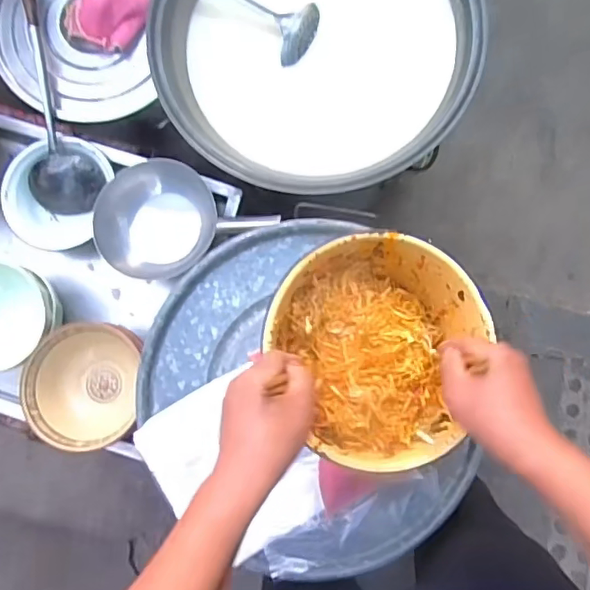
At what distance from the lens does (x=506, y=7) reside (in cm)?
136.3

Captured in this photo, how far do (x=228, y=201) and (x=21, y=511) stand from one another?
92.8 cm

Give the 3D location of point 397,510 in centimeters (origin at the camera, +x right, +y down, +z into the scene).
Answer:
(12.4, 25.8, 64.6)

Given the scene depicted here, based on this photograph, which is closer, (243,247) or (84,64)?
(243,247)

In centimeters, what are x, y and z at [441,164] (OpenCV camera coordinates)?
(36.3, -32.1, 129.7)

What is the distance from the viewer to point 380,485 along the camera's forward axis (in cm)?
64.6

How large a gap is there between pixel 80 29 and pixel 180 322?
1.889 feet

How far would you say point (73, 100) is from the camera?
3.198ft

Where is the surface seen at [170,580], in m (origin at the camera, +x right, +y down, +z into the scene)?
(-0.080, 0.184, 0.357)

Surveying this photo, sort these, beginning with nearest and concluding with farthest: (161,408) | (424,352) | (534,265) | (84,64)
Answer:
1. (424,352)
2. (161,408)
3. (84,64)
4. (534,265)

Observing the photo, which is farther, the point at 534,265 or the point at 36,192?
the point at 534,265

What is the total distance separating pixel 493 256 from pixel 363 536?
859mm

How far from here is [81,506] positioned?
1.331 m

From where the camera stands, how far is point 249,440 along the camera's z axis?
0.412m

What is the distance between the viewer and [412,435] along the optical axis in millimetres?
567

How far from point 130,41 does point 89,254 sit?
1.268 ft

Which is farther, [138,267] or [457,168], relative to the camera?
[457,168]

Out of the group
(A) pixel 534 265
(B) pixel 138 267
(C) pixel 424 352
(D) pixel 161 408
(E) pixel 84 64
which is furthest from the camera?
(A) pixel 534 265

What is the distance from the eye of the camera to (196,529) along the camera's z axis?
37.7 centimetres

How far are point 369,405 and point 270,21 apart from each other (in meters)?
0.653

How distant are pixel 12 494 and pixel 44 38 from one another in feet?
3.310

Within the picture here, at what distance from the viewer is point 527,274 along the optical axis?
4.232 feet

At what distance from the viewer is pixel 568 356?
1280 mm
